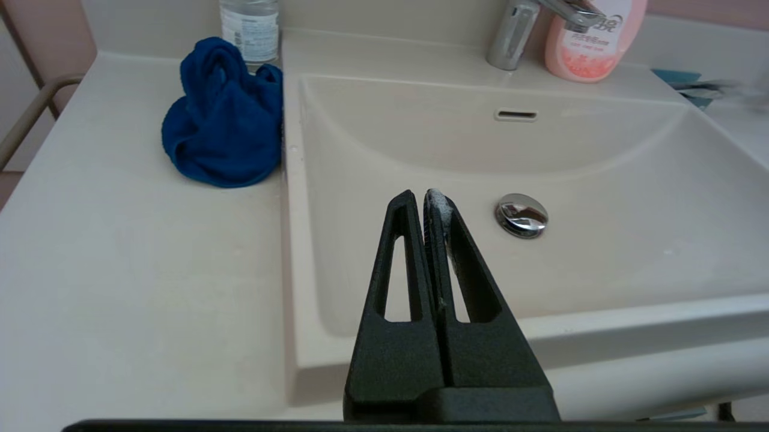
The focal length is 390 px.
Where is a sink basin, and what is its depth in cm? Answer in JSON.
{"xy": [601, 198], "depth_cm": 54.8}
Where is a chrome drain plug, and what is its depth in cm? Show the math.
Pixel: (522, 215)
Endpoints: (498, 201), (543, 230)
Size in the image = sqrt((543 - 498)^2 + (230 - 201)^2) = 54 px
Real size ≈ 6.8 cm
Distance from the camera = focal length * real size / size in the image = 390 * 6.8 / 54 = 49.1 cm
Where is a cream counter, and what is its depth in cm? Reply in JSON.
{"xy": [139, 252], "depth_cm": 31.3}
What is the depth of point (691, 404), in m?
0.35
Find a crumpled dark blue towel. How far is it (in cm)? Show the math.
Pixel: (225, 122)
Endpoints: (208, 184), (245, 63)
Size in the image = sqrt((245 - 208)^2 + (184 - 63)^2) = 127 px
Real size ≈ 12.8 cm
Distance from the camera = focal length * real size / size in the image = 390 * 12.8 / 127 = 39.3 cm
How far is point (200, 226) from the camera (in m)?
0.34
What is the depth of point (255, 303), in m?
0.30
